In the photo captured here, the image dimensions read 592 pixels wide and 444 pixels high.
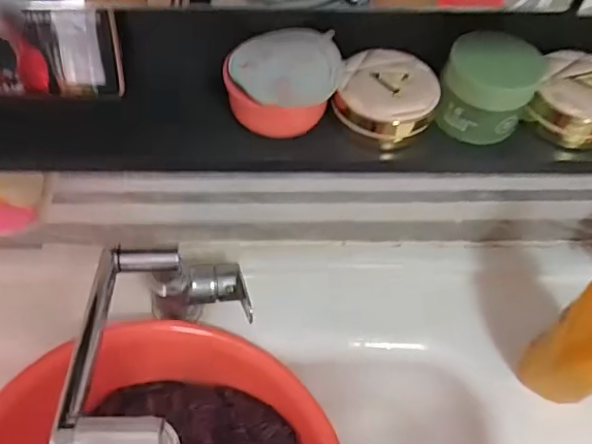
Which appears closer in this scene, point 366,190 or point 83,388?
point 83,388

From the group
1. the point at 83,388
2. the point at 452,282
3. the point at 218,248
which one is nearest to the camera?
the point at 83,388

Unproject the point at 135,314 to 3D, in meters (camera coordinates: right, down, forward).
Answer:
(-0.181, 0.105, 0.646)

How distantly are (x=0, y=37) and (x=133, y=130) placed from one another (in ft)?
0.38

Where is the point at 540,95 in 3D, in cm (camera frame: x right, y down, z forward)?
(17.2, -8.9, 41.5)

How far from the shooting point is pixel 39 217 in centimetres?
51.7

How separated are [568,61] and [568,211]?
263mm

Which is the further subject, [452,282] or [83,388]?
[452,282]

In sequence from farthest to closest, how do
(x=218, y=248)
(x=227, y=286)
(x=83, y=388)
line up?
1. (x=218, y=248)
2. (x=227, y=286)
3. (x=83, y=388)

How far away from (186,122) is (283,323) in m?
0.47

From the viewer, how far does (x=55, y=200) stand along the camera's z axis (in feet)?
1.73

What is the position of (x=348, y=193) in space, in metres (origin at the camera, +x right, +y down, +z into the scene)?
(0.058, -0.031, 0.639)

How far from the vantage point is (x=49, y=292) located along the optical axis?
73.4 cm

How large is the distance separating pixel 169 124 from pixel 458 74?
21.9cm

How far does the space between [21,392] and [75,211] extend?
7.13 inches

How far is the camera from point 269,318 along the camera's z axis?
0.86 meters

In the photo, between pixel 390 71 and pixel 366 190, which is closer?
pixel 390 71

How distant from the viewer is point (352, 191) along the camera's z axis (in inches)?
25.04

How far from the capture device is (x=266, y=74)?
39.0 centimetres

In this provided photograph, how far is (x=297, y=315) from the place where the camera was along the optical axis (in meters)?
0.85

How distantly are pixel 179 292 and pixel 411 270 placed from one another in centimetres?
35.5

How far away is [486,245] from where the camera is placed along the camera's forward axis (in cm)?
70.3

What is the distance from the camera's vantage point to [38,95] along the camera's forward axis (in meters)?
0.42
